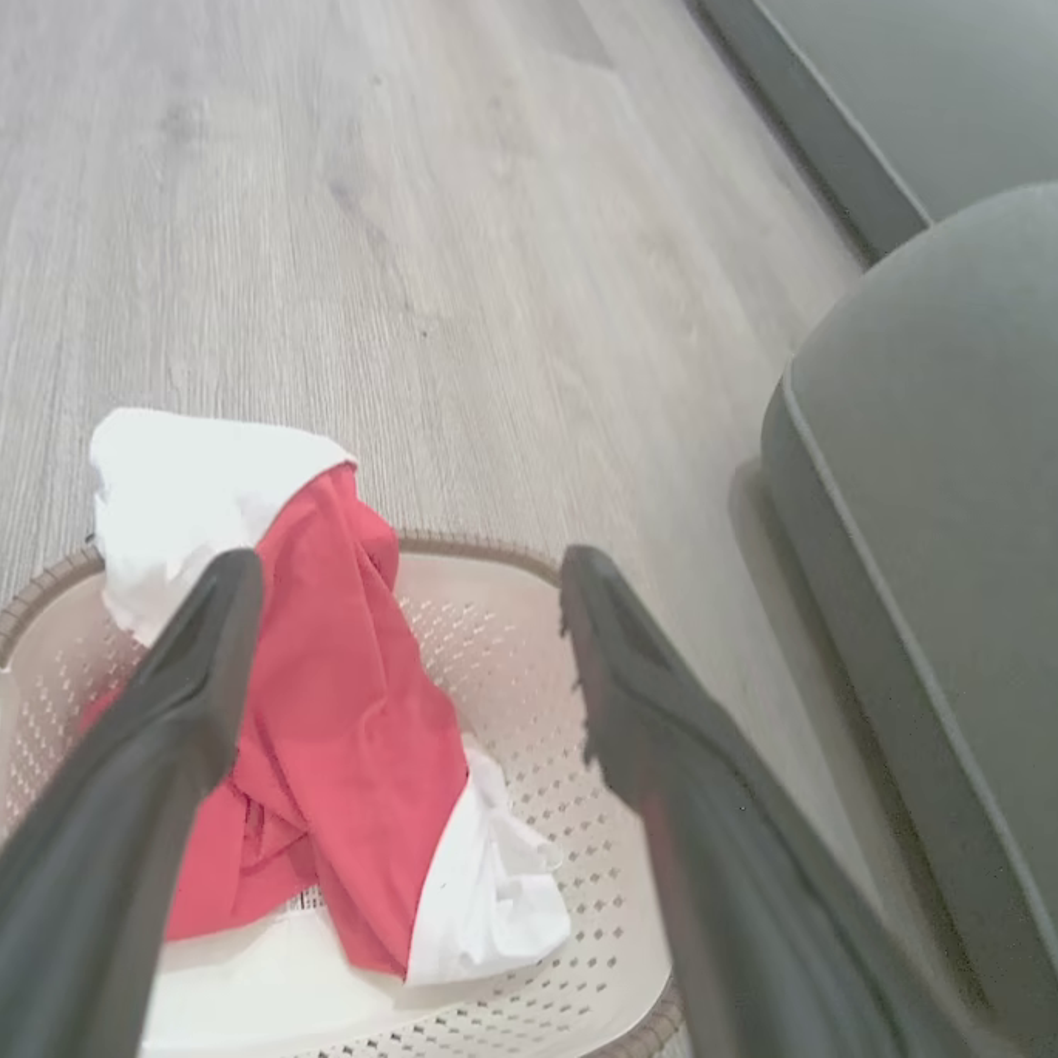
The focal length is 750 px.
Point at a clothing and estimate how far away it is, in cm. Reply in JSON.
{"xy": [331, 718], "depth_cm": 39.2}
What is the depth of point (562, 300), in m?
0.812
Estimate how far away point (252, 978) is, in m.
0.379
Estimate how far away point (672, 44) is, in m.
1.368
